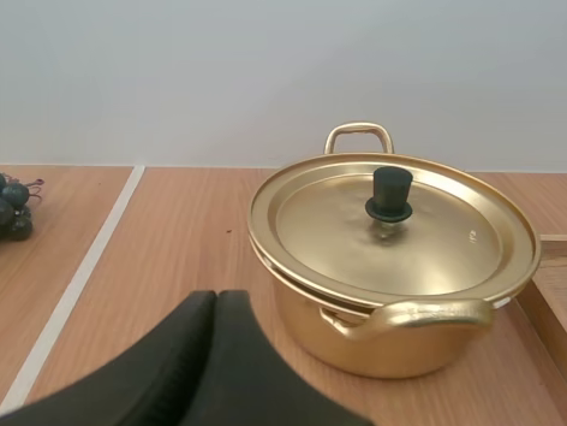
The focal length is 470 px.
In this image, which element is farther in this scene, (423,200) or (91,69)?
(91,69)

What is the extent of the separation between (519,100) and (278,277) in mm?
341

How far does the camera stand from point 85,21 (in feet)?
1.373

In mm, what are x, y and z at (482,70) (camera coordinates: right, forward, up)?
(187, 440, 134)

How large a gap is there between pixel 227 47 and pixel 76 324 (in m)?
0.272

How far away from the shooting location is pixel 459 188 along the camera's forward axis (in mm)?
321

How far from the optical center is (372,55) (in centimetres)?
43.4

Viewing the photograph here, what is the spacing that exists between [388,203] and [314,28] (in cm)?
22.0

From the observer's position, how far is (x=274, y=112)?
0.464 m

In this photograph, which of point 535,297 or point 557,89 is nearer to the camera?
point 535,297

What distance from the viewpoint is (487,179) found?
484 mm

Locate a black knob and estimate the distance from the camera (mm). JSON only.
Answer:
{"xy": [388, 193], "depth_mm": 271}

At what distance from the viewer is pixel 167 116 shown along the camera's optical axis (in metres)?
0.468

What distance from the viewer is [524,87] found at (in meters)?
0.449

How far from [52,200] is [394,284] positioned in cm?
34.8

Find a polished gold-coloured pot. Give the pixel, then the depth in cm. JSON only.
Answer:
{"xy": [395, 338], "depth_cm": 23.6}

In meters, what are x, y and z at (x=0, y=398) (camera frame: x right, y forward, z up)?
(-0.157, 0.255, -0.103)

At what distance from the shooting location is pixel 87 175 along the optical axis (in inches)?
19.17

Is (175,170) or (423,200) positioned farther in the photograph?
(175,170)
